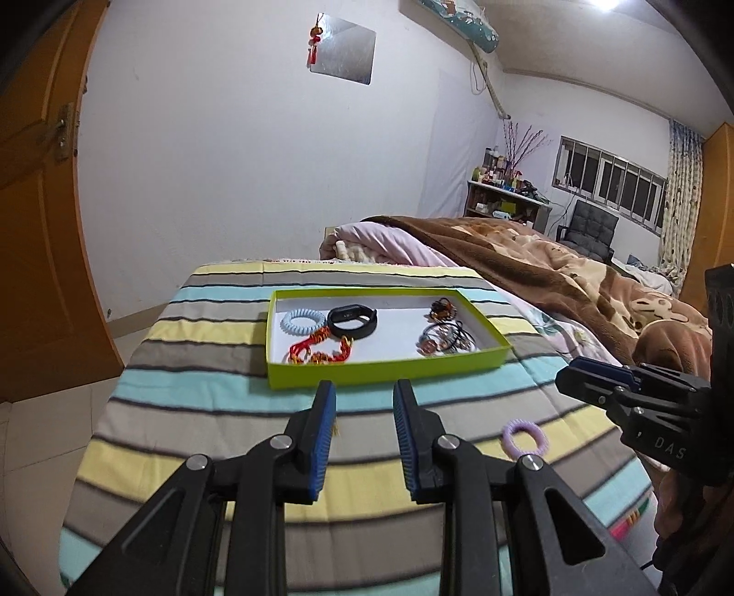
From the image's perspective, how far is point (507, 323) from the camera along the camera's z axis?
0.41m

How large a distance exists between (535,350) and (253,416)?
0.38 meters

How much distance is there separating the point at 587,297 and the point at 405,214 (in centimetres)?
147.9

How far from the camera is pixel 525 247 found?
42.49 inches

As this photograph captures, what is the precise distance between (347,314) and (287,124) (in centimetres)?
121.5

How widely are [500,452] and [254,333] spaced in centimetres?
30.6

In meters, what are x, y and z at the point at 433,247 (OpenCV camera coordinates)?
(0.205, -0.193, 0.776)

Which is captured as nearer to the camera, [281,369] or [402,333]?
[281,369]

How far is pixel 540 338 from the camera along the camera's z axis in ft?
1.28

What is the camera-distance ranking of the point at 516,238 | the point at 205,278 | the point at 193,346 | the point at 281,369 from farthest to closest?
1. the point at 516,238
2. the point at 205,278
3. the point at 193,346
4. the point at 281,369

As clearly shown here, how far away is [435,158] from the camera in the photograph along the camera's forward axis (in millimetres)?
1835

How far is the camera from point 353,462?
0.21 metres

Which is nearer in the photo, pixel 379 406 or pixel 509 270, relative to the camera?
pixel 379 406

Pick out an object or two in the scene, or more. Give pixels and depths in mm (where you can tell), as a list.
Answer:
- chair (592,225): 1699 mm
- lime-green shallow box (349,374): 267 mm
- brown quilt (551,271): 732 mm
- pale blue coil tie (302,321)
- striped blanket (207,427): 207 mm
- purple coil tie (522,438)

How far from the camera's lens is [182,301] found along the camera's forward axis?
0.37 metres

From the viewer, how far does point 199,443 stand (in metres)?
0.19

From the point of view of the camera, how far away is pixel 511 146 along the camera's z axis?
2123 mm

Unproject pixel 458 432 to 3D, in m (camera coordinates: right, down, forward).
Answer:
(0.091, 0.111, 0.239)
